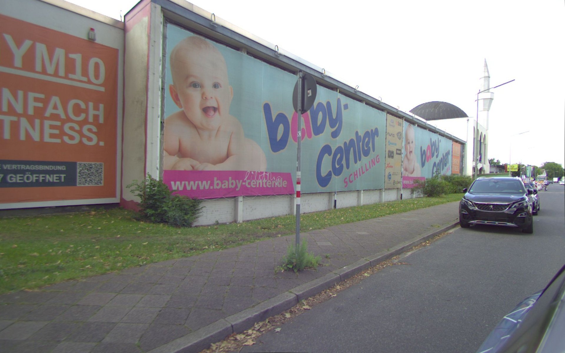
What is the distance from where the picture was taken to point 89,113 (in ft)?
33.0

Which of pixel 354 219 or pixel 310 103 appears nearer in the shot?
pixel 310 103

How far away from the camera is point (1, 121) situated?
8.45 metres

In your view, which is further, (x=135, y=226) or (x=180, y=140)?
(x=180, y=140)

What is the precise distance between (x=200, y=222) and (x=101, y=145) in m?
4.43

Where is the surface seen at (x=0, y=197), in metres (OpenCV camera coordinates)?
(-8.06, 0.68, 8.48)

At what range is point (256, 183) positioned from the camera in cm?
1316

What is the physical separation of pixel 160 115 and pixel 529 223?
13262mm

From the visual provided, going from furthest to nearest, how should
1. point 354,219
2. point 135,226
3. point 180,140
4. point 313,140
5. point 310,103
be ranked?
point 313,140
point 180,140
point 354,219
point 135,226
point 310,103

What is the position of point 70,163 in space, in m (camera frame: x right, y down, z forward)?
(-6.90, -0.29, 9.68)

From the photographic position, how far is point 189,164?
10715mm

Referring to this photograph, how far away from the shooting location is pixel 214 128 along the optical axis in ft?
37.7

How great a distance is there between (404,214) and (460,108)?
58752 millimetres

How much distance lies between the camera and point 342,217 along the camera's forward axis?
383 inches

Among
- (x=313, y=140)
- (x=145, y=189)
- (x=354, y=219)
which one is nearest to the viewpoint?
(x=145, y=189)

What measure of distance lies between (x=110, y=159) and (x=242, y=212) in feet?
17.7

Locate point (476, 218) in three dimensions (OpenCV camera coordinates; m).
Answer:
(5.92, 1.29, 8.74)

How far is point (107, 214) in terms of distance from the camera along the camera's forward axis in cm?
925

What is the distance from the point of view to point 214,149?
453 inches

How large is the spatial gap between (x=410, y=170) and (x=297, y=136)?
56.5ft

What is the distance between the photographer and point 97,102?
10229 millimetres

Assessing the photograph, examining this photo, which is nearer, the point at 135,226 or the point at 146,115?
the point at 135,226

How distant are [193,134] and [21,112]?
5027 mm
